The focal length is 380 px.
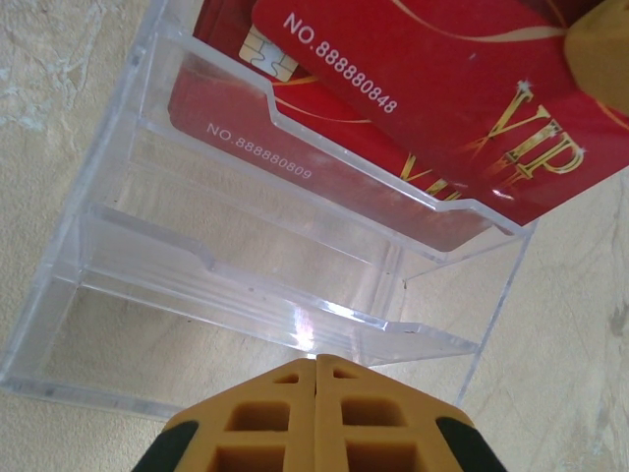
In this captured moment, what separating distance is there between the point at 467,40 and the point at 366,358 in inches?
4.09

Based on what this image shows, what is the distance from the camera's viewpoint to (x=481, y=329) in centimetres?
17.3

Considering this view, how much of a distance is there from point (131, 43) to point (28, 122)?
0.037m

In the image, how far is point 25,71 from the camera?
104mm

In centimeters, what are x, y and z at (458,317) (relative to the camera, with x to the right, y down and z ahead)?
(6.5, 3.7, 16.8)

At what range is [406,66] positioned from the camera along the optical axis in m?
0.070

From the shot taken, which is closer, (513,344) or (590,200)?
(513,344)

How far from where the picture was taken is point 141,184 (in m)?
0.115

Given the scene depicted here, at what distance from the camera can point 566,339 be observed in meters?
0.199

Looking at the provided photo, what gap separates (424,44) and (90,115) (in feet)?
0.309

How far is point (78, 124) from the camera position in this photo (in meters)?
0.109

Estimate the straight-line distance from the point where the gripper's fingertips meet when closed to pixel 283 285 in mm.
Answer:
44

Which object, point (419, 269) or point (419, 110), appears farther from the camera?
point (419, 269)

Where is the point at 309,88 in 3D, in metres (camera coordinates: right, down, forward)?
(0.000, -0.028, 0.075)

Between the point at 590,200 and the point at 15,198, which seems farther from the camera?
the point at 590,200

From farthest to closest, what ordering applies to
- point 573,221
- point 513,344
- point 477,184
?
point 573,221 > point 513,344 > point 477,184

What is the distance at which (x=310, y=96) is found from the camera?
7.6cm

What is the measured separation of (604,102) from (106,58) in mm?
125

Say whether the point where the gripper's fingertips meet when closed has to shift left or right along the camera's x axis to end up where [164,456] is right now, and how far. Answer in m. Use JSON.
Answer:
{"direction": "left", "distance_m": 0.022}

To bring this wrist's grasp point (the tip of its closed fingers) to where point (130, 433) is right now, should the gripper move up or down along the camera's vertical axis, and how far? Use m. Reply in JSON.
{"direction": "down", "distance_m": 0.025}

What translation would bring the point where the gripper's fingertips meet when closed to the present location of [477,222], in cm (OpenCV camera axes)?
(4.3, -3.7, 0.7)

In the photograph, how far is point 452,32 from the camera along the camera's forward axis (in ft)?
0.214

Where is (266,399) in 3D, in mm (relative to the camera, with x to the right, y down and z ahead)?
(-8, 31, 72)

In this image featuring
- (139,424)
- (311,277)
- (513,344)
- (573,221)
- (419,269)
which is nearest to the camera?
(139,424)

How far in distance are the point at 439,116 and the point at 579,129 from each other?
2.8cm

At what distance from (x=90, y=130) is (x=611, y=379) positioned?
0.280 meters

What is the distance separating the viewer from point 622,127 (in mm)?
75
